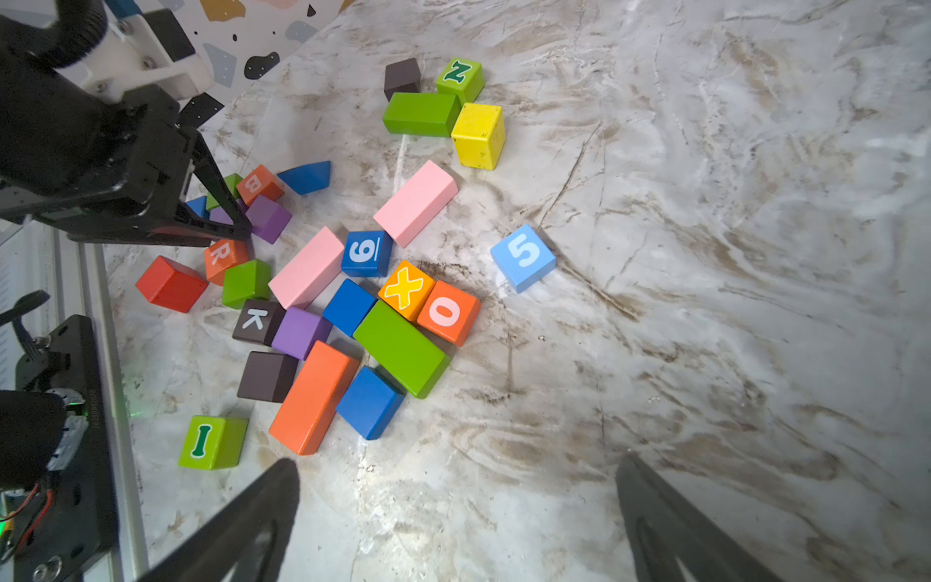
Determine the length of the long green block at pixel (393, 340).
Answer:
around 6.0 cm
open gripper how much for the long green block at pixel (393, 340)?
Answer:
Looks like 2.9 cm.
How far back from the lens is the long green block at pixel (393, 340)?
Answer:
20.3 cm.
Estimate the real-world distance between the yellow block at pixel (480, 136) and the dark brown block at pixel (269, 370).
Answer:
They're about 20.4 cm apart.
